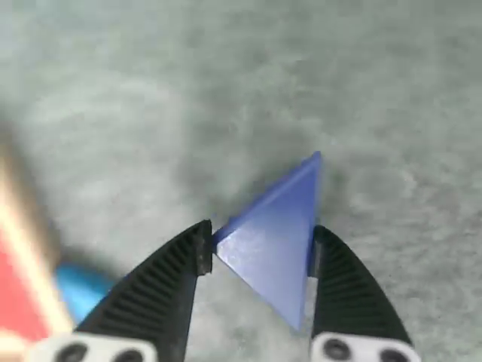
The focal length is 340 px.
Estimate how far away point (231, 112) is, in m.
0.112
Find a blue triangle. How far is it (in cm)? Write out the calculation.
Pixel: (265, 243)
Edges: (219, 229), (311, 241)
Apparent size = √((311 − 219)² + (241 − 229)²) = 93 px
True size ≈ 3.3 cm
Distance from the camera = focal length × true size / apparent size = 340 × 3.3 / 93 = 12.1 cm
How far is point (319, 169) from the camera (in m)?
0.115
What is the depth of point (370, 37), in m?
0.101
